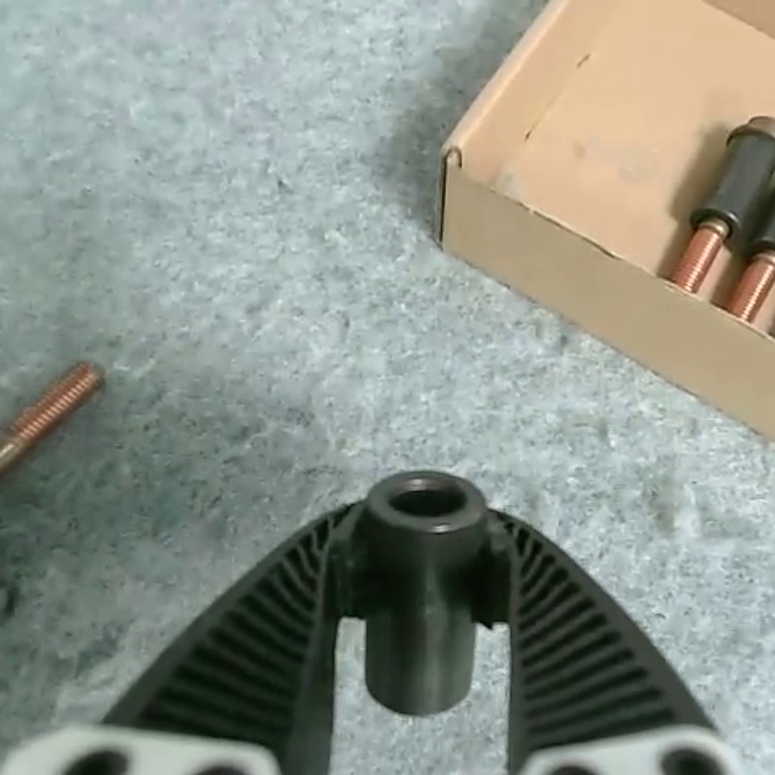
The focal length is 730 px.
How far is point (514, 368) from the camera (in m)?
0.230
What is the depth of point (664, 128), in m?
0.263
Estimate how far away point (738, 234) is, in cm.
23.9
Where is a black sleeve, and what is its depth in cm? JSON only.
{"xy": [418, 590], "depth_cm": 11.4}
